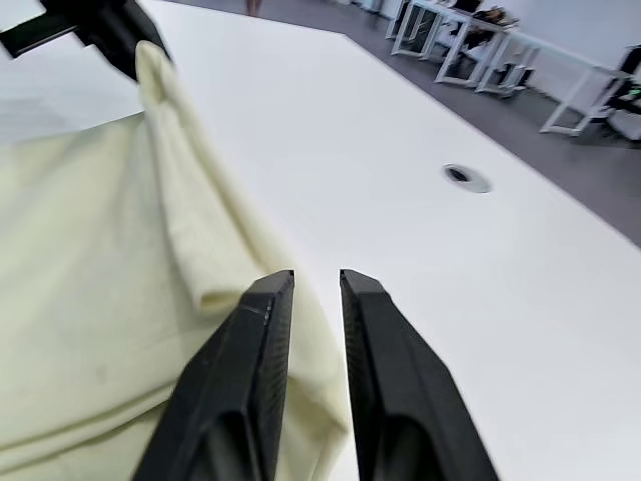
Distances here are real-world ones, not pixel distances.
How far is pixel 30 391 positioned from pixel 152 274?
0.209ft

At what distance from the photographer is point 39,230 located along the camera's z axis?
6.07 inches

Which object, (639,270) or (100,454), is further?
(639,270)

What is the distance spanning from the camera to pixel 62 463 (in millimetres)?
103

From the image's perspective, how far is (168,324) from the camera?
0.142 metres

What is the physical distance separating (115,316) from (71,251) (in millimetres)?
46

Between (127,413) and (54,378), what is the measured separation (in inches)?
1.25

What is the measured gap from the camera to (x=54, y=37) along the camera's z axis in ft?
0.615

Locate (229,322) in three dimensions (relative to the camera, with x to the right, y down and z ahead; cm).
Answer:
(-2.0, 1.5, 6.9)

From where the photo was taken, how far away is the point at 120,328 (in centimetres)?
13.6

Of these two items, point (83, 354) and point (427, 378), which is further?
point (83, 354)

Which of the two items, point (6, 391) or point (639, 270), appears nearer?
point (6, 391)

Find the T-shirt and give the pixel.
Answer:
[90, 250]

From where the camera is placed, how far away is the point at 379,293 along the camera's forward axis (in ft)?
0.254

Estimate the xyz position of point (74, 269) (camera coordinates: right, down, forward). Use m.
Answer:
(-0.119, 0.006, 0.148)

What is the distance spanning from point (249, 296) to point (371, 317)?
0.030 m

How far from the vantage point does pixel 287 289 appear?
87 mm

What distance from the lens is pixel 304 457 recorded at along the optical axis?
4.51 inches
